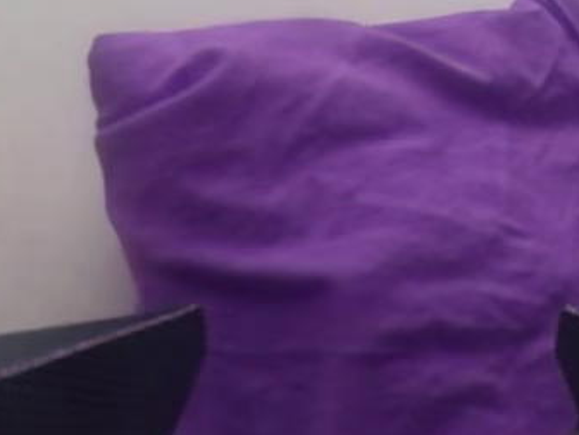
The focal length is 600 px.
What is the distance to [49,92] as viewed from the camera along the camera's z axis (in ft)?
0.768

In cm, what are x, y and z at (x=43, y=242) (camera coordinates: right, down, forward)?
(-9.6, 1.1, 21.8)

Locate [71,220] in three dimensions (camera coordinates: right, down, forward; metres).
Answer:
(-0.086, 0.002, 0.224)

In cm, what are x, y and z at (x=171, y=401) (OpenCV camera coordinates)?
(-2.0, 3.1, 9.6)

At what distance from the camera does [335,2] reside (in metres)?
0.291

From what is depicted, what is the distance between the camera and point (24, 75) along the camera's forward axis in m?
0.232

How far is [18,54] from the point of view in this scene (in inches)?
9.19

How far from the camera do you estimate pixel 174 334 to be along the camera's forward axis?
0.301ft

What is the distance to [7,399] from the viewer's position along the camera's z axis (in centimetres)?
5.4

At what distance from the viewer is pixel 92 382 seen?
7.1cm

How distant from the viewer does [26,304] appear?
210 mm

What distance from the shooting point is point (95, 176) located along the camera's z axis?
23.2 centimetres
